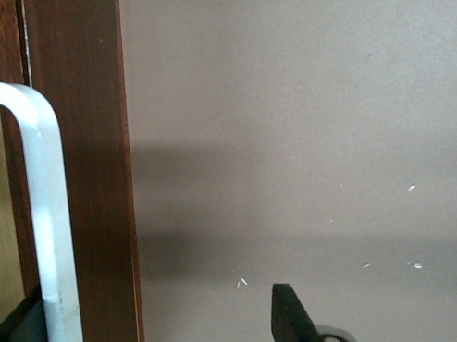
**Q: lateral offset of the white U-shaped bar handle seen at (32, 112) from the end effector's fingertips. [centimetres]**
left 4.1 centimetres

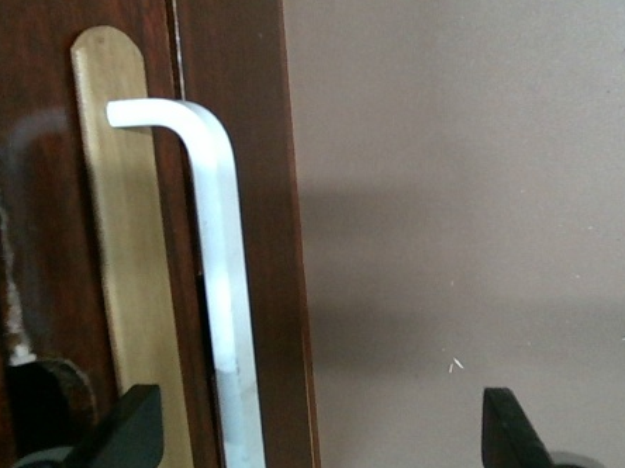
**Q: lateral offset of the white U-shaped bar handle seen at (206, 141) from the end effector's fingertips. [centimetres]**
left 3.0 centimetres

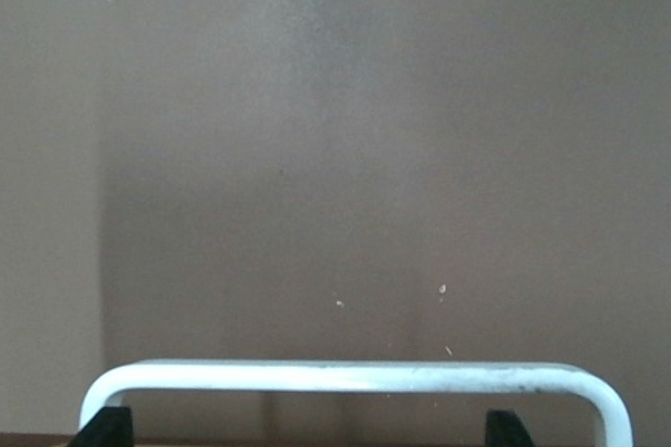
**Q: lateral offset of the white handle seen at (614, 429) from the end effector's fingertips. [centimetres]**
right 9.1 centimetres

